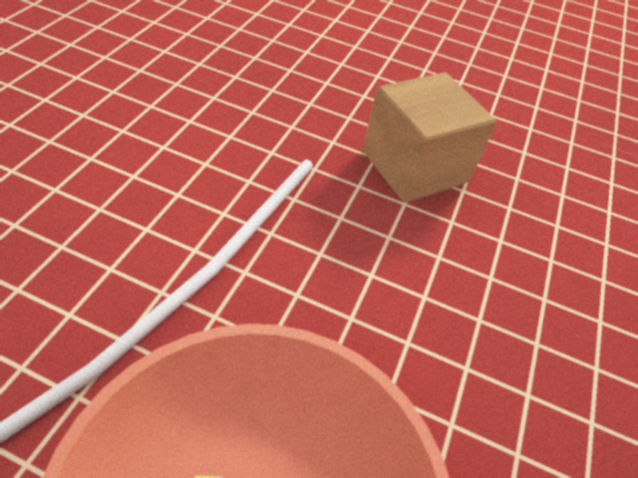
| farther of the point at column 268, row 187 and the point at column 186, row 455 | the point at column 268, row 187 |
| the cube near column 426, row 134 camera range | 185 mm |
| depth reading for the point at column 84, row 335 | 158 mm |
